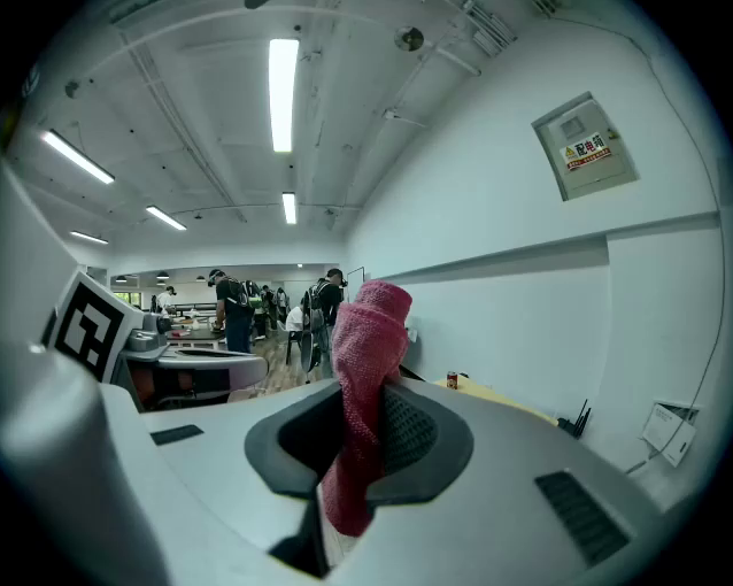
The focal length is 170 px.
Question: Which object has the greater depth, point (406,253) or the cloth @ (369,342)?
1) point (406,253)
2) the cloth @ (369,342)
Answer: 1

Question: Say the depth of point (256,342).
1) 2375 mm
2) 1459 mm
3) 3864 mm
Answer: 3

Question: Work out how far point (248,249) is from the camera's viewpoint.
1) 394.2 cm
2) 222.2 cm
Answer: 1

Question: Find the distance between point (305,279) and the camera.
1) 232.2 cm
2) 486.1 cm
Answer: 2

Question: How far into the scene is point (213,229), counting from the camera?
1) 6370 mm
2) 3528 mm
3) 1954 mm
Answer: 2

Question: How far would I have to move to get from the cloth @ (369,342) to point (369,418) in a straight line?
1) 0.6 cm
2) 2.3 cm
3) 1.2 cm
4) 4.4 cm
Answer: 4

